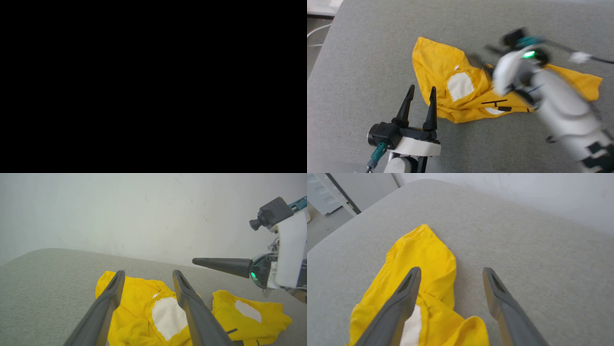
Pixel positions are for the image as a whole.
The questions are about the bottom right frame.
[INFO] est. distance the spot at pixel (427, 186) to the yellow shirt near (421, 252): 26 cm.
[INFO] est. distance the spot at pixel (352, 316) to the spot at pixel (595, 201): 50 cm.
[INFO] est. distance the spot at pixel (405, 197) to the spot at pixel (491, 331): 39 cm.
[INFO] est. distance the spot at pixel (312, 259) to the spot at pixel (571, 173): 61 cm.
